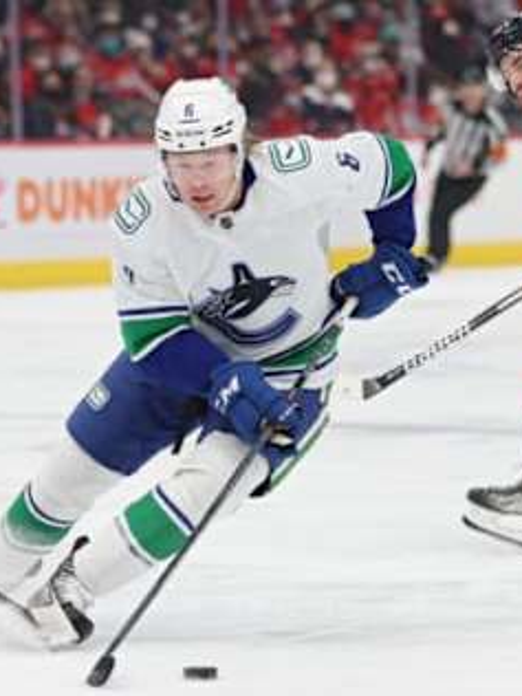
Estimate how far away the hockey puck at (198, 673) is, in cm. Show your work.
Edge pixels: (182, 673), (218, 673)
True size ≈ 5.4 cm
Size in the image = 218 − 182 = 36 px
Focal length ≈ 4690 px
Distance from the camera = focal length × true size / size in the image = 4690 × 5.4 / 36 = 703.5 cm
